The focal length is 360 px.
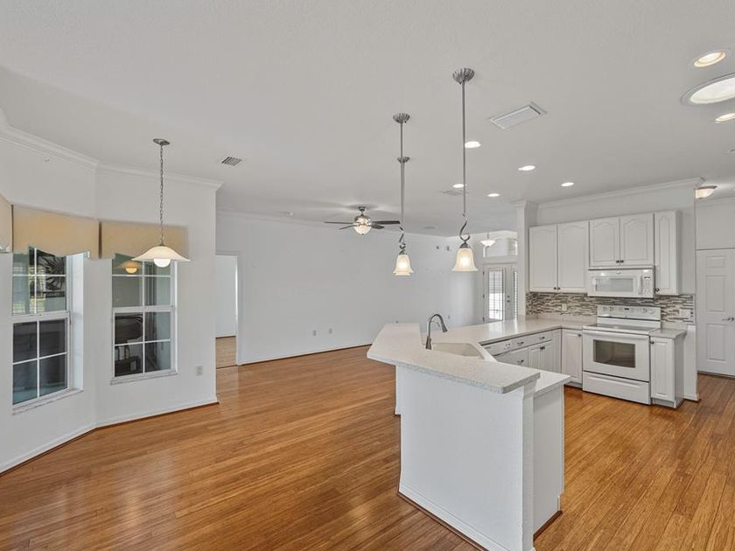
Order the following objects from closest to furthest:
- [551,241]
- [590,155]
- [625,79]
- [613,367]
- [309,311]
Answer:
[625,79]
[590,155]
[613,367]
[551,241]
[309,311]

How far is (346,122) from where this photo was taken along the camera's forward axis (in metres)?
2.83

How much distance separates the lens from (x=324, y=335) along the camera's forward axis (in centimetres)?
783

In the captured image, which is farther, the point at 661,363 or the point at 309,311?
the point at 309,311

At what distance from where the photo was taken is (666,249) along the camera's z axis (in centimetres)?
430

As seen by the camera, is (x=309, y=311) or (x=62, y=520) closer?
(x=62, y=520)

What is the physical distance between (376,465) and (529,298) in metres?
4.14

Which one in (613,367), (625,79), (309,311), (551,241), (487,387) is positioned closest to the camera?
(487,387)

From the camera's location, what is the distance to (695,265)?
4274 millimetres

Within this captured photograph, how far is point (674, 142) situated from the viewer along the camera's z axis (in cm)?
311

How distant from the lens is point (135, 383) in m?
4.09

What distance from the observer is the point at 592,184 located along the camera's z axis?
453 cm

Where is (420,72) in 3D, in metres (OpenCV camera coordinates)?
(0.31, -1.17, 2.10)

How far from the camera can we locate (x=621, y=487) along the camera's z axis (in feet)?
8.17

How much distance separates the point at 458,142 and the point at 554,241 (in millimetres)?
3045

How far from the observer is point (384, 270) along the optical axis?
8944 millimetres

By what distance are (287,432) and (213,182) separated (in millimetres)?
3053

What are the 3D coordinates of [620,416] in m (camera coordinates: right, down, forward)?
(2.80, 1.56, 3.79)

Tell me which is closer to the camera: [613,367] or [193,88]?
[193,88]

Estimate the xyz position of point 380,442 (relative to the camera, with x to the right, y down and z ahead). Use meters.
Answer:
(0.13, 1.59, 3.35)

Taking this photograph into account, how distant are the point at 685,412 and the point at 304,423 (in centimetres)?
430

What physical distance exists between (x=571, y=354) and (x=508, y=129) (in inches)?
138

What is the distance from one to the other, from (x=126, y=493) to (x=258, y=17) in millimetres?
3181
